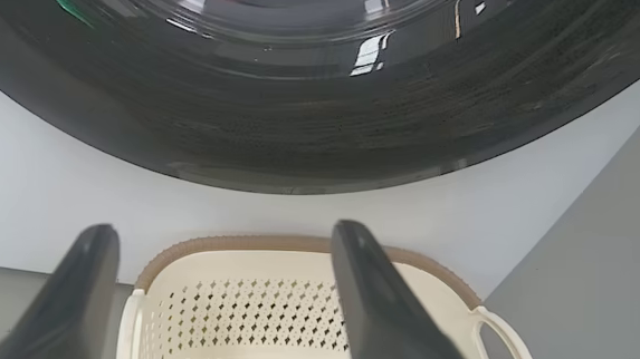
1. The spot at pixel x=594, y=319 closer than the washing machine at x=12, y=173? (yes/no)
no
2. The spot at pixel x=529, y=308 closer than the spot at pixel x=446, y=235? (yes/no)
no
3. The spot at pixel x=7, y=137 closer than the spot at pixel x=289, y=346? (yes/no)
yes
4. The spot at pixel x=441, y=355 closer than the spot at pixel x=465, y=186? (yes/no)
yes
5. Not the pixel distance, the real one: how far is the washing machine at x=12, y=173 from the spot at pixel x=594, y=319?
The distance is about 70.4 cm.
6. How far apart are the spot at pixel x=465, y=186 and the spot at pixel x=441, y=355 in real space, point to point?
Straight line: 41.4 cm.
